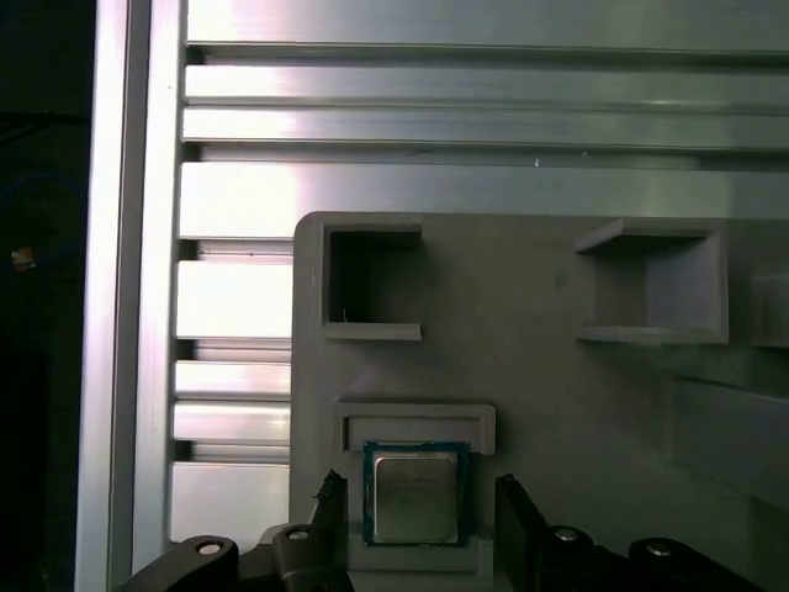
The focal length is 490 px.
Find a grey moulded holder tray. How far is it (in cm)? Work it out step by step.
Pixel: (658, 284)
Endpoints: (589, 283), (726, 280)
Span in the image = sqrt((726 - 589)^2 + (283 - 280)^2) = 137 px
Physical span ≈ 4.7 cm
Depth = focal length * physical span / span in the image = 490 * 4.7 / 137 = 16.8 cm
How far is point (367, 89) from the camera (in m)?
0.197
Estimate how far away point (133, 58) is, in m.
0.199
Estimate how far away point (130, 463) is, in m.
0.193
